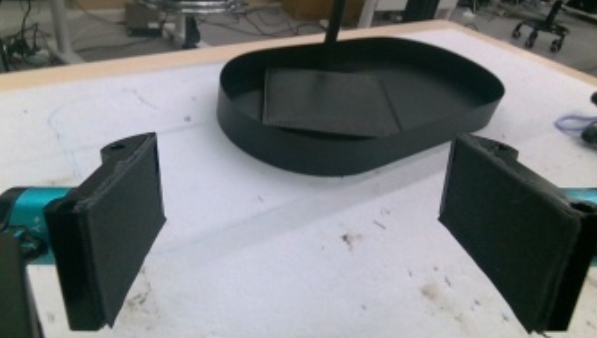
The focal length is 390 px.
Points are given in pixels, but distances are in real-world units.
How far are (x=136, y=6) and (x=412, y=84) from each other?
2.034 meters

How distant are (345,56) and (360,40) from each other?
0.024 m

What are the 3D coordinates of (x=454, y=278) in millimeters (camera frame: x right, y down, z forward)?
(86, 60, 224)

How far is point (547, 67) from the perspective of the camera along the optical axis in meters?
0.582

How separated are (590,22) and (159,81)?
14.729ft

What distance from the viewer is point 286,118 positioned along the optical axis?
0.303 m

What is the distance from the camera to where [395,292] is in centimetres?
20.9

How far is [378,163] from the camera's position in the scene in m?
0.289

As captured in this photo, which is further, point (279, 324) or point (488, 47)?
point (488, 47)

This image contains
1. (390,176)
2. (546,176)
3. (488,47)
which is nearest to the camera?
(390,176)

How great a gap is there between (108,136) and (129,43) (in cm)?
183.6

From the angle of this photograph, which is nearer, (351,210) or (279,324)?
(279,324)

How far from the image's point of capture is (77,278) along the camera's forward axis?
6.8 centimetres

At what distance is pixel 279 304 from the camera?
0.623ft

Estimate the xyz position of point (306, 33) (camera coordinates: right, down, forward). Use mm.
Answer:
(46, -847, 2396)

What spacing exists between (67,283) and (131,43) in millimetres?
2057

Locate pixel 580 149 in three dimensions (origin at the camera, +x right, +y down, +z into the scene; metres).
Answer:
(0.259, -0.019, 0.376)

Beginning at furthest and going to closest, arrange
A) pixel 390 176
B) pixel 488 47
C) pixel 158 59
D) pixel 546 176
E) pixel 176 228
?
pixel 488 47 → pixel 158 59 → pixel 546 176 → pixel 390 176 → pixel 176 228

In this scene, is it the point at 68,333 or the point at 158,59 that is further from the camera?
the point at 158,59

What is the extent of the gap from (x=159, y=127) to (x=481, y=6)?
13.013 ft

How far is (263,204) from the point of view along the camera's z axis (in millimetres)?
241

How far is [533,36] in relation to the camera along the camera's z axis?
114.60 inches

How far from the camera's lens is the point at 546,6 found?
3484mm
